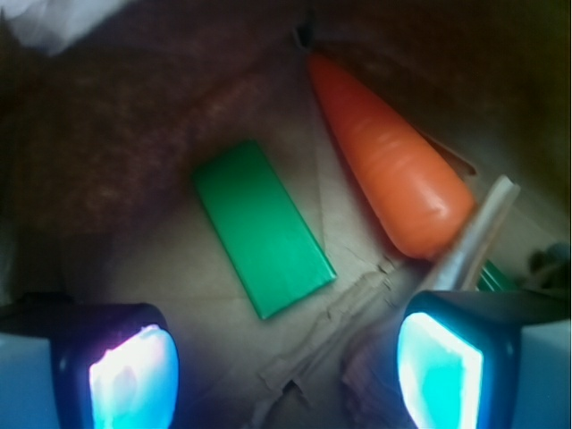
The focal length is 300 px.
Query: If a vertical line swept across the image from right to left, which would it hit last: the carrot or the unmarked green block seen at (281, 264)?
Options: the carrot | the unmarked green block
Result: the unmarked green block
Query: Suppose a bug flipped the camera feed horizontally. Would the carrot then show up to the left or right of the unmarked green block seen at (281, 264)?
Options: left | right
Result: left
